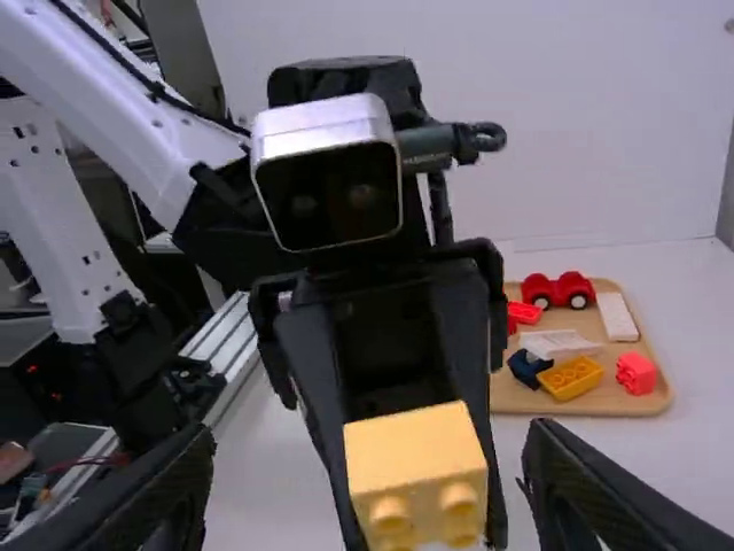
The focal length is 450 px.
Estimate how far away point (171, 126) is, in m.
0.266
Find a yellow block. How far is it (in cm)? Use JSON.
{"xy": [416, 464], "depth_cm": 10.5}
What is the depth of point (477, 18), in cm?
65.2
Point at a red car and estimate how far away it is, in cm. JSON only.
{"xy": [571, 292], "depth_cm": 60.8}
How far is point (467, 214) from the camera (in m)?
0.794
